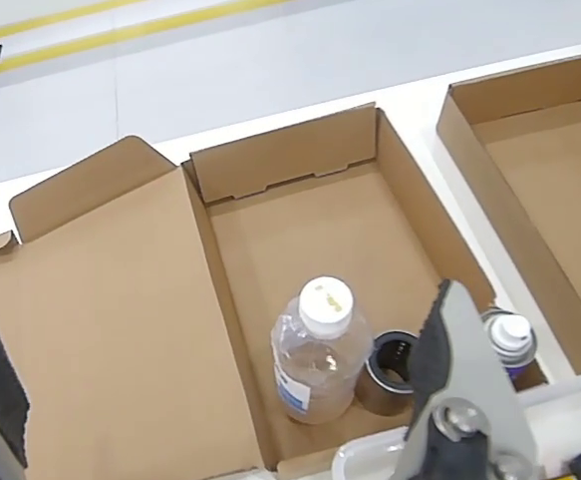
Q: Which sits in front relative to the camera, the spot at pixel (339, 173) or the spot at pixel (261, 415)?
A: spot at pixel (261, 415)
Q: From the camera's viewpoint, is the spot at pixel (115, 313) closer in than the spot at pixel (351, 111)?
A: Yes.
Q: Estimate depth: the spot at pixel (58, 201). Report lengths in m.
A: 0.482
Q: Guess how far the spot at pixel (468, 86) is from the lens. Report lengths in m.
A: 0.545
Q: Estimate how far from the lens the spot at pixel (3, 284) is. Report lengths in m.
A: 0.478
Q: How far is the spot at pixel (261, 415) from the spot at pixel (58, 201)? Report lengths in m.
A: 0.305
